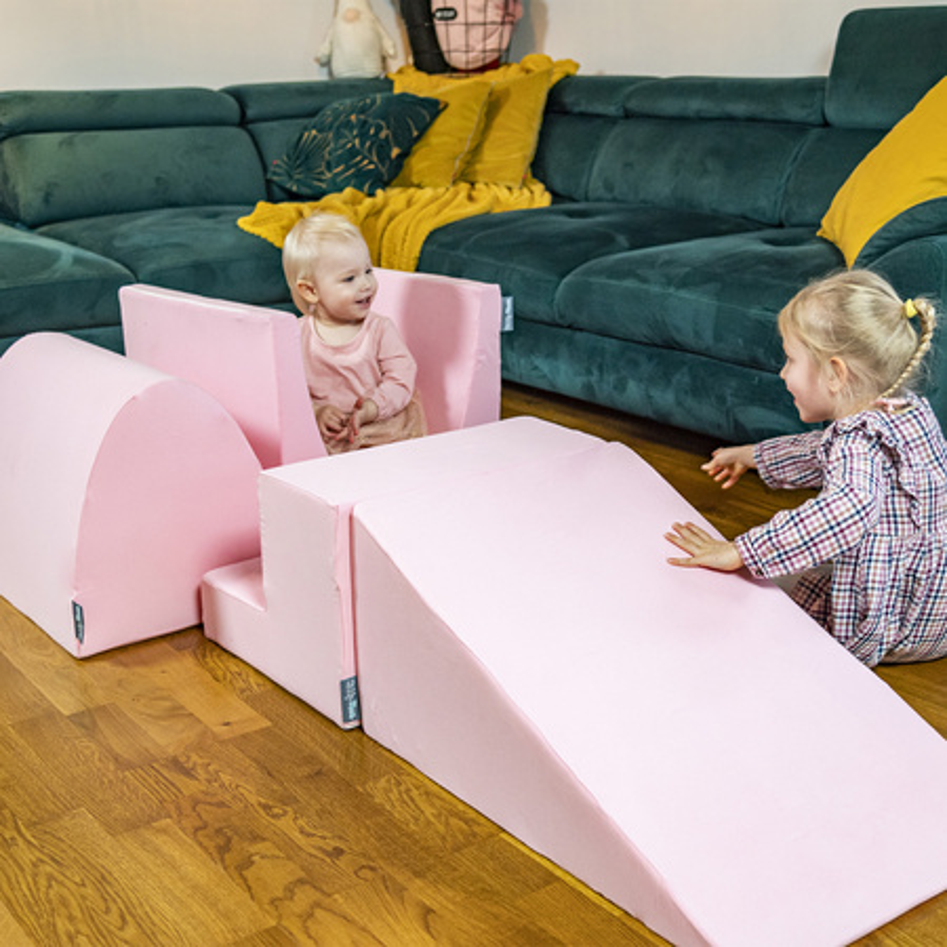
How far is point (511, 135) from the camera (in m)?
3.969
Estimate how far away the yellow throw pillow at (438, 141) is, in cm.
389.1
